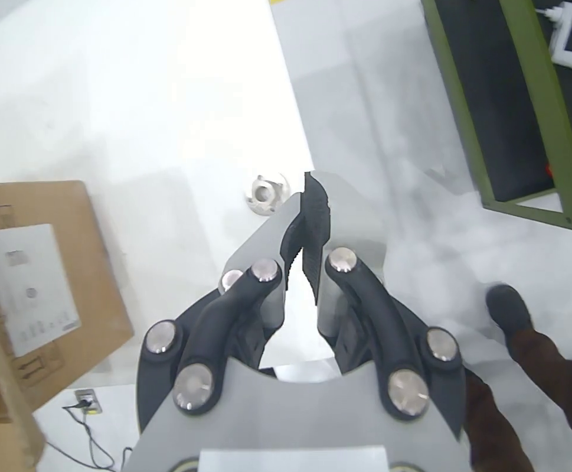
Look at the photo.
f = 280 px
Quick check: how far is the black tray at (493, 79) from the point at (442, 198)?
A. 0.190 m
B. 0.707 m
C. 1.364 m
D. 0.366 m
D. 0.366 m
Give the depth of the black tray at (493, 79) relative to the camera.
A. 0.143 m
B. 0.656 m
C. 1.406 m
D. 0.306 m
B. 0.656 m
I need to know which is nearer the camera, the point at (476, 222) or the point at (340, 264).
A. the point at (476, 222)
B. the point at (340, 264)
B. the point at (340, 264)
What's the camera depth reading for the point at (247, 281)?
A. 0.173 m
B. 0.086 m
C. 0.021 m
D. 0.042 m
B. 0.086 m
